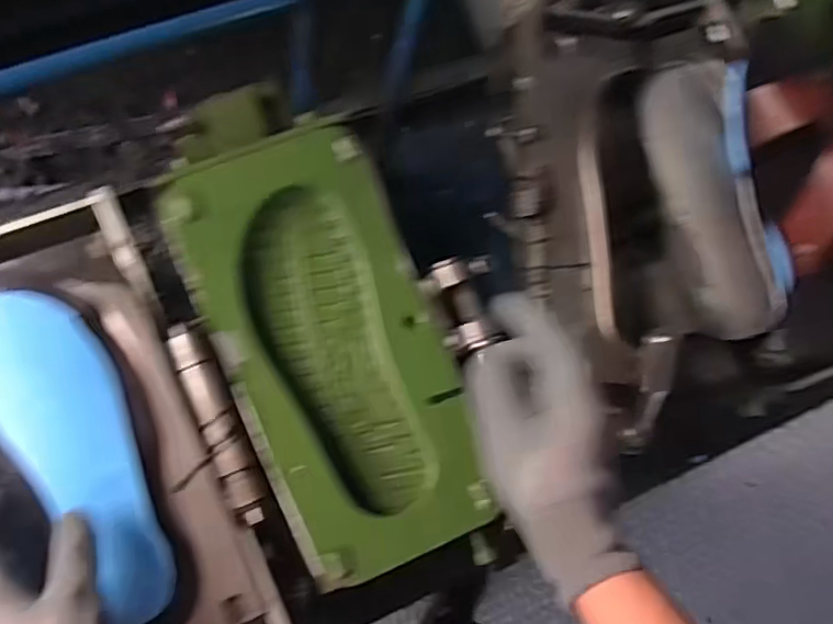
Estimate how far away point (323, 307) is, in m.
0.50
